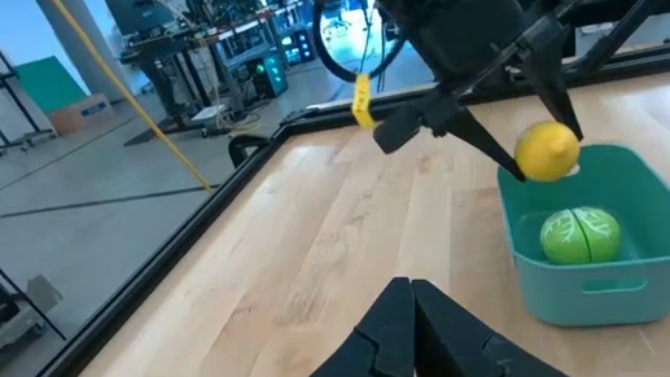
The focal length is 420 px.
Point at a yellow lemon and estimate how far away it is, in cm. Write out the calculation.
Location: (547, 150)
Edge pixels: (516, 150), (578, 150)
Size in pixels = 578 - 516 = 62 px
Real size ~ 4.0 cm
Distance = focal length * real size / size in pixels = 420 * 4.0 / 62 = 27.1 cm
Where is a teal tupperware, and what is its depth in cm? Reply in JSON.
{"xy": [622, 290], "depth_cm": 24.3}
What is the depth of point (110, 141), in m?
4.597
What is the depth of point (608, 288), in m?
0.252
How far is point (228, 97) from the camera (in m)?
3.941
